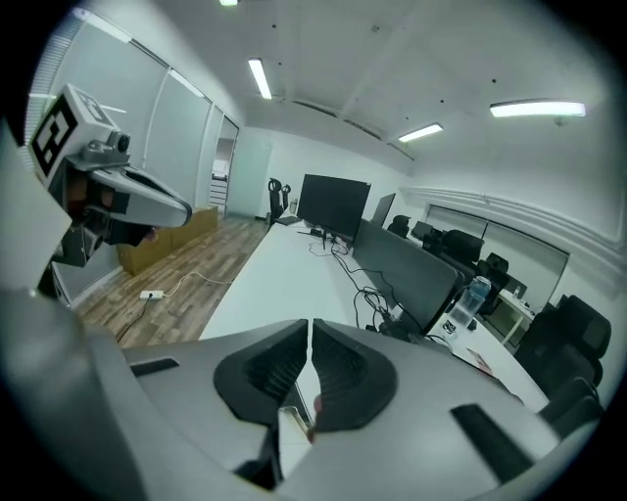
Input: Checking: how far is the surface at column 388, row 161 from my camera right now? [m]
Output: Roughly 3.64 m.
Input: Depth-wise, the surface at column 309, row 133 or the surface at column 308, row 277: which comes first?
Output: The surface at column 308, row 277.
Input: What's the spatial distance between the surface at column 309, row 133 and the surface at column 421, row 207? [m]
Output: Roughly 3.60 m.
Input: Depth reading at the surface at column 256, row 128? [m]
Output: Roughly 3.09 m.
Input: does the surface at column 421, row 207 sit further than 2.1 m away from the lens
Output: Yes.
